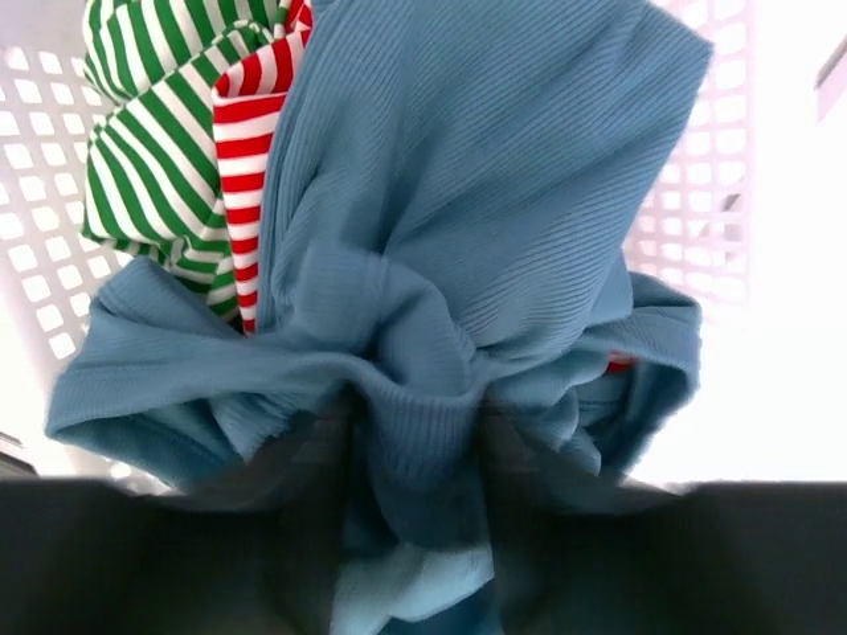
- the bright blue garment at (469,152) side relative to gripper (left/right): Right.
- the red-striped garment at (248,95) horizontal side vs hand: Left.
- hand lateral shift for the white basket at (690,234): 4 inches right.
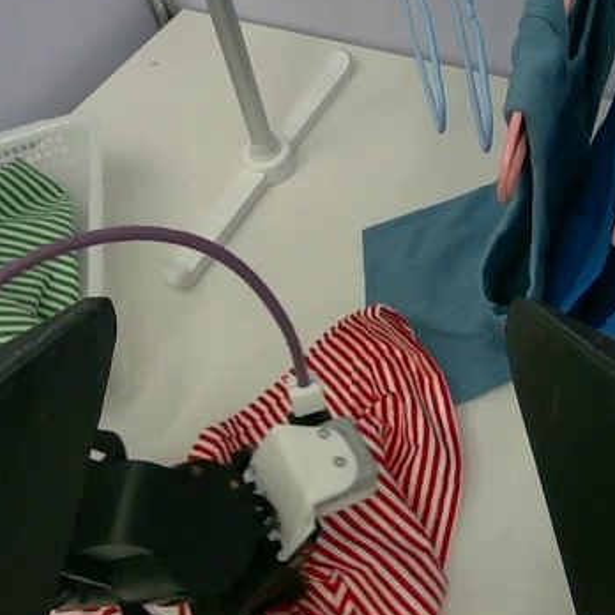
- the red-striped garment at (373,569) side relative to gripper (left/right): Right.
